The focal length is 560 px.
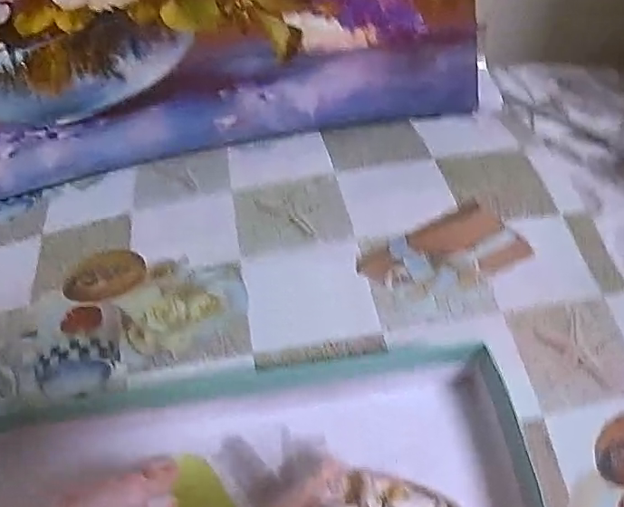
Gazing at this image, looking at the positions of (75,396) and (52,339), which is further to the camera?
(52,339)

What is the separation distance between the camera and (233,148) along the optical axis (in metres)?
0.384

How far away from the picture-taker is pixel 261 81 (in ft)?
1.209

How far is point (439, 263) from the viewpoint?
304 mm

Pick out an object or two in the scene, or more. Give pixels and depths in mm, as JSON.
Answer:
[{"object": "teal-rimmed tray", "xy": [504, 416], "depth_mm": 219}]

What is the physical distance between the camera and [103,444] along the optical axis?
0.784 feet

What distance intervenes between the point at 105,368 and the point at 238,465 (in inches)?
3.68

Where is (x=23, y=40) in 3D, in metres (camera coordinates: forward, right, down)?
(0.324, -0.189, -0.155)

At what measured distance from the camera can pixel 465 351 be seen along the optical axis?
236 millimetres

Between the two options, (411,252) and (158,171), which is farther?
(158,171)

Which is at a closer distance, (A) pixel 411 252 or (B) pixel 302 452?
(B) pixel 302 452

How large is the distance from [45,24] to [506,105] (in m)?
0.336

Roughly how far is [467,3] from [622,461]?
12.00 inches

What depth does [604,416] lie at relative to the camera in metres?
0.237

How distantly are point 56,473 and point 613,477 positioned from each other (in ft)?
0.870

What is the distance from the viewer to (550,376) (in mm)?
254

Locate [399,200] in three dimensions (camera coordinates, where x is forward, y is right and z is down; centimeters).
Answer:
(33.7, 5.3, -3.3)

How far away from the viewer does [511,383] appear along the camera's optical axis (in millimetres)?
253
